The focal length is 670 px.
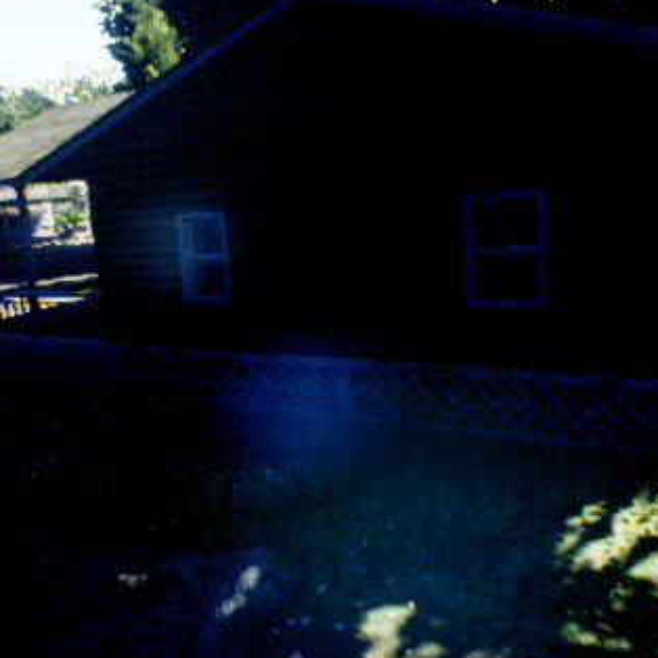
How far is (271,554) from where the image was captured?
6779 mm

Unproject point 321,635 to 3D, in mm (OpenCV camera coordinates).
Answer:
(-100, 2673, 5977)

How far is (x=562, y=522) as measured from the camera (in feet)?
25.8

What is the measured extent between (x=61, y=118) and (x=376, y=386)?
36.1 ft

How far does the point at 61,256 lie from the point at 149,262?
39916mm

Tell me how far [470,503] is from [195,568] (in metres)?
3.45

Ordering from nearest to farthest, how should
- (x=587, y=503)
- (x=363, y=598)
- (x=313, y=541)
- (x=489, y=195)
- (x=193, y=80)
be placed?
(x=363, y=598)
(x=313, y=541)
(x=587, y=503)
(x=489, y=195)
(x=193, y=80)

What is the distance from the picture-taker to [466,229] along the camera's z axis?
32.0ft

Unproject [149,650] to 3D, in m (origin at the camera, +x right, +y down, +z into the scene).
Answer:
(-1.62, 2.87, 5.90)

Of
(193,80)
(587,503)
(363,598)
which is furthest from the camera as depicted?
(193,80)

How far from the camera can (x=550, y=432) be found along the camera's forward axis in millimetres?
10516

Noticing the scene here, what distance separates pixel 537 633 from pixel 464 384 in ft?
15.6

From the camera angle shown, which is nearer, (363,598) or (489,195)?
(363,598)

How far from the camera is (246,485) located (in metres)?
8.97

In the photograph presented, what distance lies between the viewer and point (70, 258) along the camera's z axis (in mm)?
45586

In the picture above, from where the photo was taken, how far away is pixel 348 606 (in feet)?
20.7

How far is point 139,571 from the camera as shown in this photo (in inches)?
259

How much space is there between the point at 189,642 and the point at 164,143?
8351mm

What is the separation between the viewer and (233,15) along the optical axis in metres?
45.8

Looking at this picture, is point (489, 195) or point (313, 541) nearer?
point (313, 541)

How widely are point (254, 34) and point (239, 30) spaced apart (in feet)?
1.70

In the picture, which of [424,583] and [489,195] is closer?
[424,583]

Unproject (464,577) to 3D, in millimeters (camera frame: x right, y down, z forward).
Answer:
(1250, 2385, 6791)
